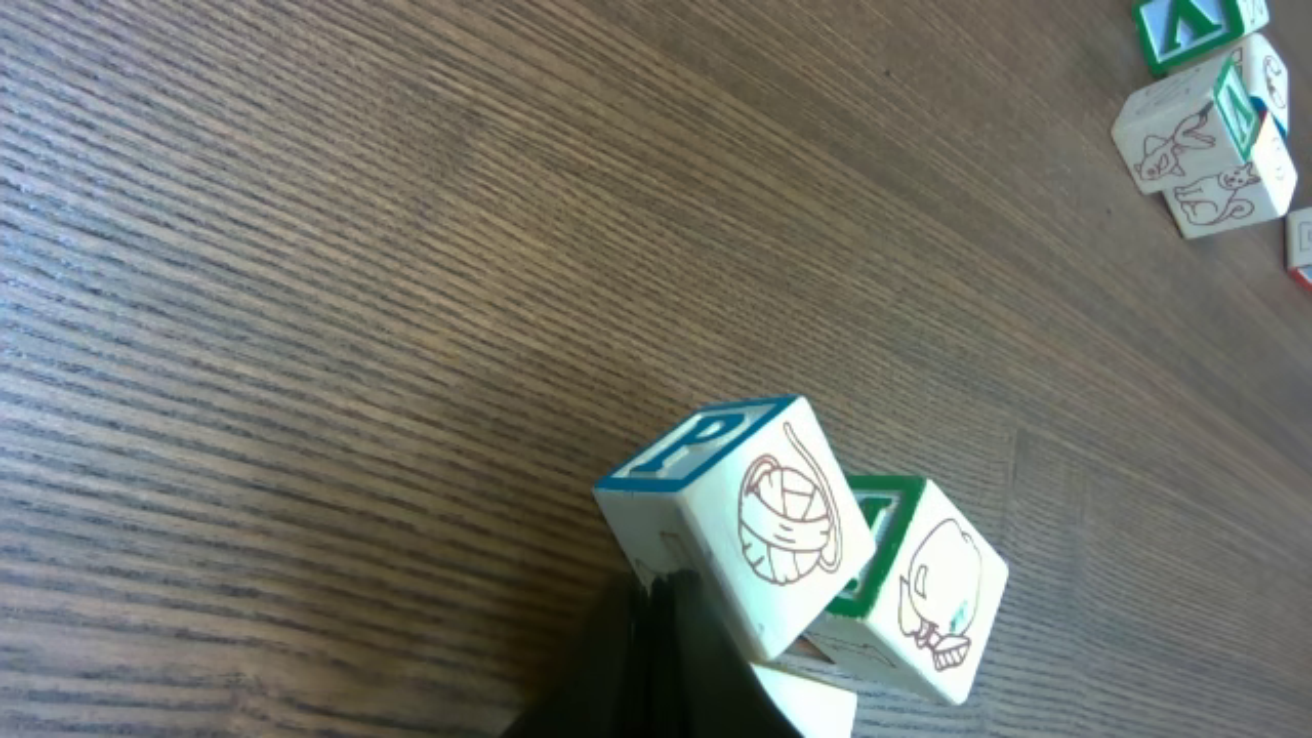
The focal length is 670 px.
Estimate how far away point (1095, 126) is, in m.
0.231
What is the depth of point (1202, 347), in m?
0.255
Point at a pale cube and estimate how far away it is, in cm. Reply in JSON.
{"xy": [726, 503], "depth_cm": 9.6}
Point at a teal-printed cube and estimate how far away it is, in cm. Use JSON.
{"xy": [1196, 37], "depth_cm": 24.5}
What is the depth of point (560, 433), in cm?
11.6
